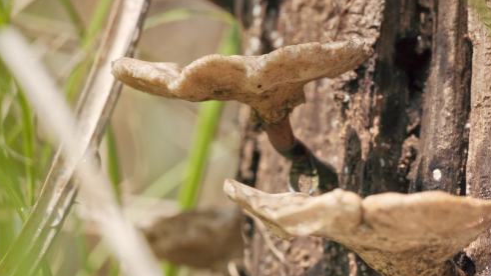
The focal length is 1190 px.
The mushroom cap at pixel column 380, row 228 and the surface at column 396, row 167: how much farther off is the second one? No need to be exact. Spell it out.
six centimetres
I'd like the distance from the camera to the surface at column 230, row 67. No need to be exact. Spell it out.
twenty centimetres
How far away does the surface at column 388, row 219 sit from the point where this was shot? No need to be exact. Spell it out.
eighteen centimetres
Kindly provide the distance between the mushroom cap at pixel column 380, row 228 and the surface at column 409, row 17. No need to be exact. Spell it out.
eight centimetres
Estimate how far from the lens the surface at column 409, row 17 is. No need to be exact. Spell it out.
twenty-five centimetres
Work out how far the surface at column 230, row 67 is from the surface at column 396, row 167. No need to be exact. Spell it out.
five centimetres
